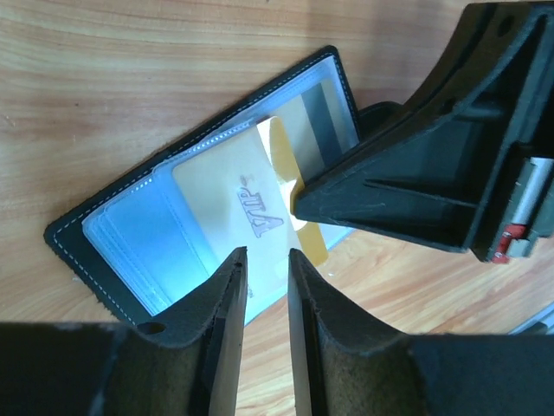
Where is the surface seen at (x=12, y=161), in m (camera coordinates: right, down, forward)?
(-0.092, -0.016, 0.128)

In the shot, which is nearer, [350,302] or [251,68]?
[350,302]

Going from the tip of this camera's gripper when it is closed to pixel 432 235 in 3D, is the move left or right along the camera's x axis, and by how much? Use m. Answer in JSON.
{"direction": "right", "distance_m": 0.076}

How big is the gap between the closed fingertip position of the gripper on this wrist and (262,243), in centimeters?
3.5

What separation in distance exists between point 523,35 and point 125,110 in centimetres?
14.4

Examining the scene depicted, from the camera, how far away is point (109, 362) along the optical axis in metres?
0.030

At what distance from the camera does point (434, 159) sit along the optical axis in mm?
163

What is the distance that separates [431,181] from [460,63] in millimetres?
51

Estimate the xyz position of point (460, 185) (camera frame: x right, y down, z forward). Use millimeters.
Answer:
(81, -10, 167)

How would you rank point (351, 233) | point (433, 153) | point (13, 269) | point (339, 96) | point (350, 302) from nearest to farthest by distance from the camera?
point (350, 302)
point (13, 269)
point (433, 153)
point (339, 96)
point (351, 233)

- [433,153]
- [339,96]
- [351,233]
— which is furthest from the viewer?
[351,233]

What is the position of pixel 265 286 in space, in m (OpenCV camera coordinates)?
(-0.006, 0.041, 0.194)

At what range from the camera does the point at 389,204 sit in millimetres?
175

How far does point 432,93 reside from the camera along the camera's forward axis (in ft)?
0.542

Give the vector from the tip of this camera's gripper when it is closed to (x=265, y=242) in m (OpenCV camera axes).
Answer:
(-0.002, -0.002, 0.036)

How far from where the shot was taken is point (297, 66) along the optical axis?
180 mm

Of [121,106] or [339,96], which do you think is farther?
[339,96]

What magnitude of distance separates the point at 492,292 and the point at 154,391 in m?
0.426

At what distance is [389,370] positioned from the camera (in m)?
0.033

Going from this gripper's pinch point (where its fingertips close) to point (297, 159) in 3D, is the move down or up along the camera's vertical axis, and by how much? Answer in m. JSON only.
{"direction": "up", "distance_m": 0.043}

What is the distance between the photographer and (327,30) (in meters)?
0.188

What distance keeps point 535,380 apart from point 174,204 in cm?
14.4

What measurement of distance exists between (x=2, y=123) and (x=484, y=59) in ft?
0.568

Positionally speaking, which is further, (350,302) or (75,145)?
(75,145)

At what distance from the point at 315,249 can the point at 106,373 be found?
17.5 centimetres

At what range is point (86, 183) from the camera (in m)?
0.143

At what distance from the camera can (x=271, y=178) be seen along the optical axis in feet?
0.575
